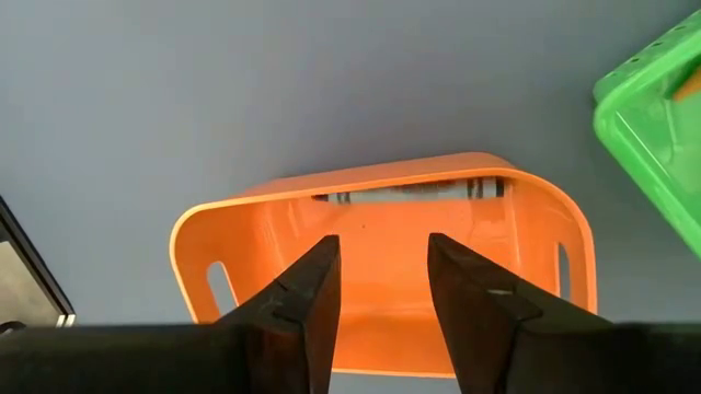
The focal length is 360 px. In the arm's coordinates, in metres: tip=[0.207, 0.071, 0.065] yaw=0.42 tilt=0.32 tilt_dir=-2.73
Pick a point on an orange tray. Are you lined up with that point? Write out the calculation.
Orange tray: pixel (252, 231)
Where the gripper would land: (418, 188)
Error right in the picture ≈ -0.086 m
Error up in the picture ≈ -0.030 m
Picture right, in the arm's axes = (cos(yaw), sin(yaw)) = (cos(0.42), sin(0.42)) = (0.913, 0.408)
Picture up, in the arm's axes = (-sin(yaw), cos(yaw)) = (-0.408, 0.913)
Move = error right × picture right + error up × picture up = -0.086 × (0.913, 0.408) + (-0.030) × (-0.408, 0.913) = (-0.066, -0.062) m
Target = tip + move = (0.207, 0.071) + (-0.066, -0.062) = (0.141, 0.009) m
Length of the move = √((-0.066)² + (-0.062)²) = 0.091 m
Lined up (within 0.02 m)? 0.091 ≥ 0.02, so no
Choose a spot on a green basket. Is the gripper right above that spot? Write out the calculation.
Green basket: pixel (646, 125)
Where the gripper would land: (418, 188)
Error right in the picture ≈ 0.084 m
Error up in the picture ≈ 0.034 m
Picture right, in the arm's axes = (cos(yaw), sin(yaw)) = (cos(0.42), sin(0.42)) = (0.913, 0.408)
Picture up, in the arm's axes = (-sin(yaw), cos(yaw)) = (-0.408, 0.913)
Move = error right × picture right + error up × picture up = 0.084 × (0.913, 0.408) + 0.034 × (-0.408, 0.913) = (0.063, 0.065) m
Target = tip + move = (0.207, 0.071) + (0.063, 0.065) = (0.270, 0.136) m
Length of the move = √(0.063² + 0.065²) = 0.091 m
Lined up (within 0.02 m)? 0.091 ≥ 0.02, so no
